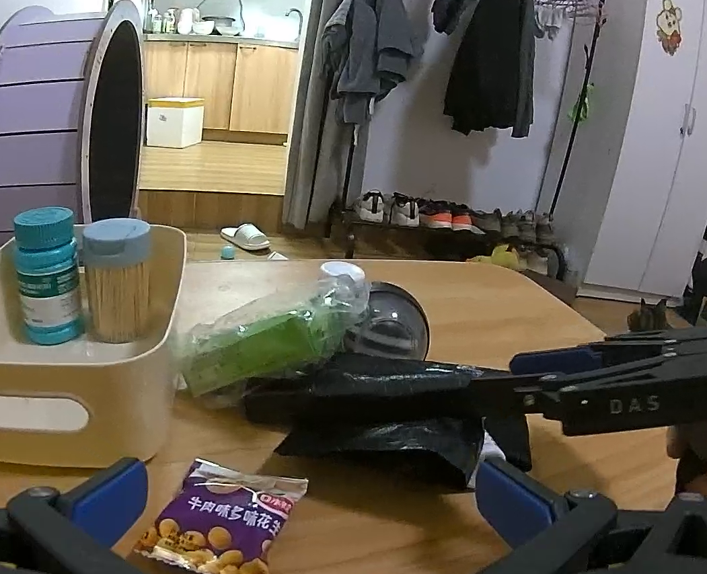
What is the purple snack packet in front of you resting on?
A wooden tabletop
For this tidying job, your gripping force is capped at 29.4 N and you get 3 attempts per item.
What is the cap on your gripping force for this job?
Your gripping force is capped at 29.4 N.
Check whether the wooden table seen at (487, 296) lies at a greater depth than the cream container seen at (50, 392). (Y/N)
Y
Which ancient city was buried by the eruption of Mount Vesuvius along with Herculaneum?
Pompeii
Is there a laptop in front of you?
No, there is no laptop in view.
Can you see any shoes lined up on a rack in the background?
Yes, several shoes are lined up on a low rack.
